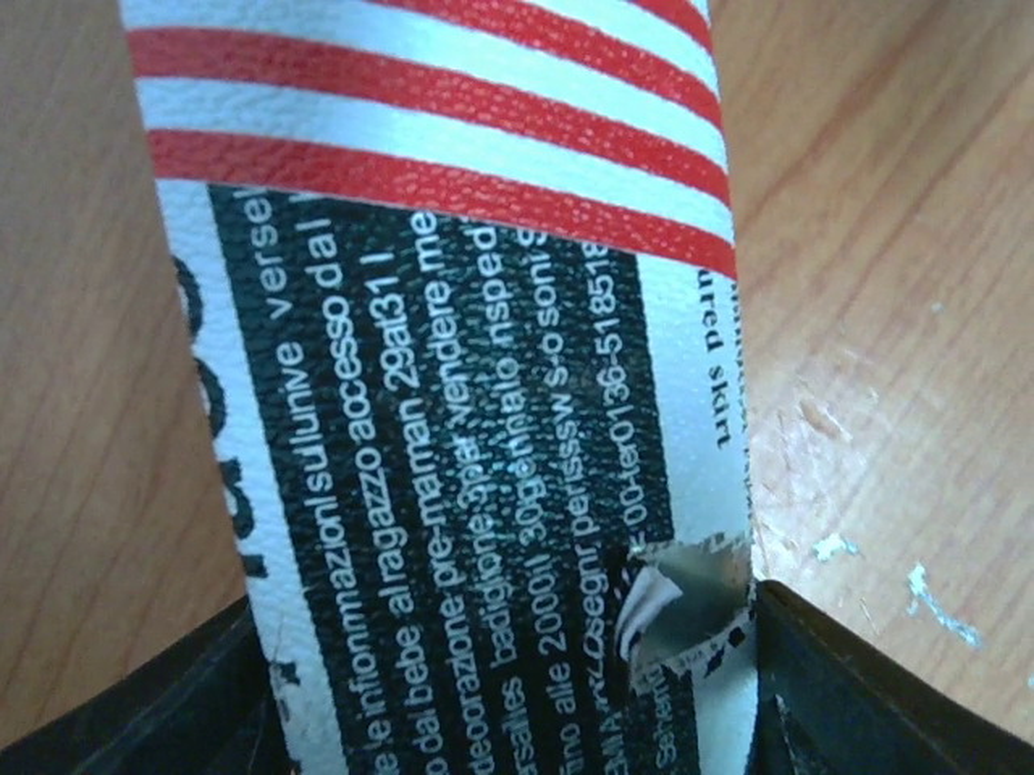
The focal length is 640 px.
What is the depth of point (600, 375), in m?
0.06
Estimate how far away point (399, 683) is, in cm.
6.3
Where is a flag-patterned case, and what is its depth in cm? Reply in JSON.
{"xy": [453, 323], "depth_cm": 5.8}
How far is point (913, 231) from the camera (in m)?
0.10
